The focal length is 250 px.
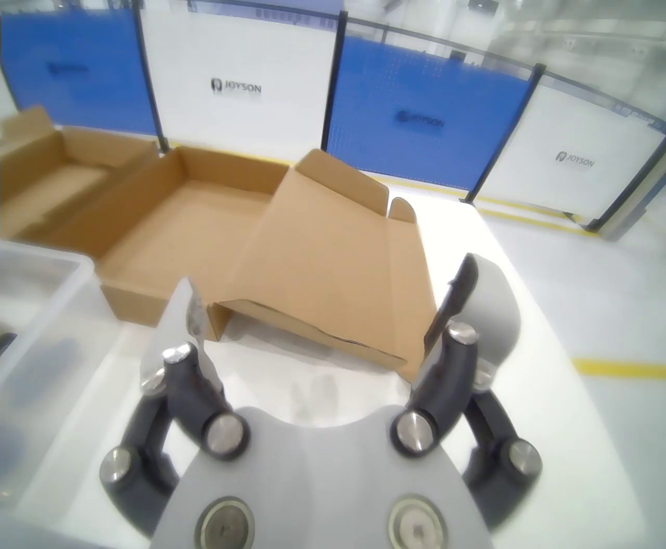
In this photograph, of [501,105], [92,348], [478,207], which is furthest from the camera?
[478,207]

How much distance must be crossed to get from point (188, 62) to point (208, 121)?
441mm

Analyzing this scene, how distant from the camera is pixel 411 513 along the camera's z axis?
4.6 cm

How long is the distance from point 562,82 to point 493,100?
0.559 metres

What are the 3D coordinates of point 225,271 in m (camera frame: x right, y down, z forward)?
(-0.142, 0.011, 0.345)

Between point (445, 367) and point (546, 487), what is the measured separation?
0.964 ft

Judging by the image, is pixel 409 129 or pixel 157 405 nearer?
pixel 157 405

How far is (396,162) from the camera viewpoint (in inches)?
92.20

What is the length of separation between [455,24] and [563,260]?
2.125 meters

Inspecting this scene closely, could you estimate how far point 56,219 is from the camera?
0.976 feet

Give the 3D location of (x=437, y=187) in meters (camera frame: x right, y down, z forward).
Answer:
(1.099, -0.770, 2.519)

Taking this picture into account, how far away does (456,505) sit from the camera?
47 mm

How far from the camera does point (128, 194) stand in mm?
361

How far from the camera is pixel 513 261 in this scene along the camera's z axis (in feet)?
6.614

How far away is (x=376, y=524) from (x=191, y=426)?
1.93 inches

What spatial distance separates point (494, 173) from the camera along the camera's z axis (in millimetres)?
2408

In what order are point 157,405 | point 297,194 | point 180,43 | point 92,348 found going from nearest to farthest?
point 157,405, point 92,348, point 297,194, point 180,43

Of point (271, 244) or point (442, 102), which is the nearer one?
point (271, 244)

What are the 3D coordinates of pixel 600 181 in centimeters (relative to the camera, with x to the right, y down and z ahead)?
(280.9, -85.4, 237.6)

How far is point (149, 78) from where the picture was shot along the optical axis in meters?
1.957

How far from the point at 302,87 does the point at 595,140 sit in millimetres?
2685

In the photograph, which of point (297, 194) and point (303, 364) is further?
point (297, 194)

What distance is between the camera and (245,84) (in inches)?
77.15
